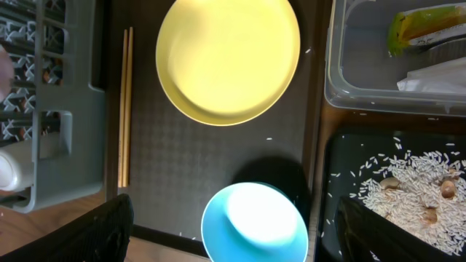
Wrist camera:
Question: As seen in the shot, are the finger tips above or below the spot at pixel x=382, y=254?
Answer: above

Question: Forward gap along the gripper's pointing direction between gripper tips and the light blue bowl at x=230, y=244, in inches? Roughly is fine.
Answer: approx. 5 in

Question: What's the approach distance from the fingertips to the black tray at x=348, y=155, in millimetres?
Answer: approx. 161 mm

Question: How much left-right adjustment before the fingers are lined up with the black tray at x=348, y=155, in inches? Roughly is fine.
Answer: right: 5 in

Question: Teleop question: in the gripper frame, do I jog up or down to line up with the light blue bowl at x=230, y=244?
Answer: down

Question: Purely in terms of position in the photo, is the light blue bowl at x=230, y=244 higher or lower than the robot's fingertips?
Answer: lower

